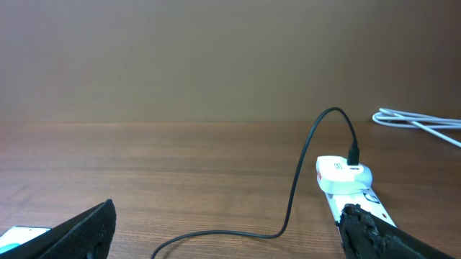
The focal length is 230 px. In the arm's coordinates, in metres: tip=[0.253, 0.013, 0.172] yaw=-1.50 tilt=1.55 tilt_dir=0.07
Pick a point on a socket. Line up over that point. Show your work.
Socket: at (344, 175)
Where the gripper would land: below the image
Error right in the image ≈ 0.155 m
Error up in the image ≈ 0.197 m
Image right, in the arm's axes = (cos(yaw), sin(yaw)) = (cos(-1.50), sin(-1.50)) = (0.071, -0.997)
Image up, in the arm's axes = (-sin(yaw), cos(yaw)) = (0.997, 0.071)
Move = error right · image right + error up · image up = 0.155 · (0.071, -0.997) + 0.197 · (0.997, 0.071) = (0.207, -0.141) m
Target = tip + move = (0.253, 0.013) + (0.207, -0.141) = (0.460, -0.128) m
Distance to move = √(0.207² + (-0.141)²) = 0.250 m
Already lined up (within 0.02 m)? 0.250 ≥ 0.02, so no
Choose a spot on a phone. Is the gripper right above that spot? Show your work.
Phone: at (21, 234)
Where the gripper would land: below the image
Error right in the image ≈ -0.290 m
Error up in the image ≈ 0.150 m
Image right, in the arm's axes = (cos(yaw), sin(yaw)) = (cos(-1.50), sin(-1.50)) = (0.071, -0.997)
Image up, in the arm's axes = (-sin(yaw), cos(yaw)) = (0.997, 0.071)
Move = error right · image right + error up · image up = -0.290 · (0.071, -0.997) + 0.150 · (0.997, 0.071) = (0.129, 0.300) m
Target = tip + move = (0.253, 0.013) + (0.129, 0.300) = (0.382, 0.313) m
Distance to move = √(0.129² + 0.300²) = 0.327 m
Lined up (within 0.02 m)? 0.327 ≥ 0.02, so no
